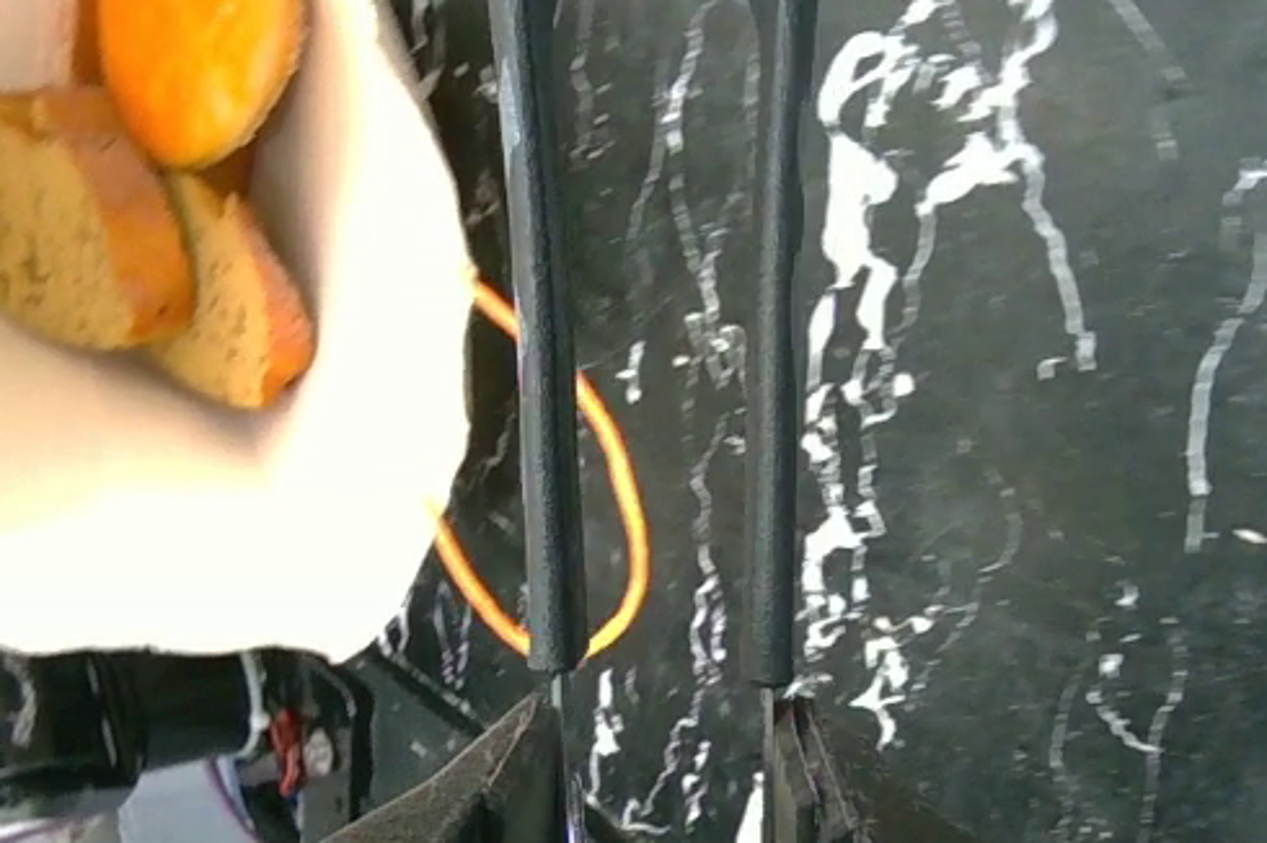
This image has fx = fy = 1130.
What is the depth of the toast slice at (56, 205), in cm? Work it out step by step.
Real size ≈ 8.1 cm
Opposite edges: (19, 94), (103, 346)
Size in the image = sqrt((103 - 19)^2 + (346 - 94)^2) = 266 px
Depth = focal length * real size / size in the image = 1130 * 8.1 / 266 = 34.4 cm
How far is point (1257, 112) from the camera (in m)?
0.181
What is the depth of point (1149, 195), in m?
0.196
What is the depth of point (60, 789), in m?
0.423
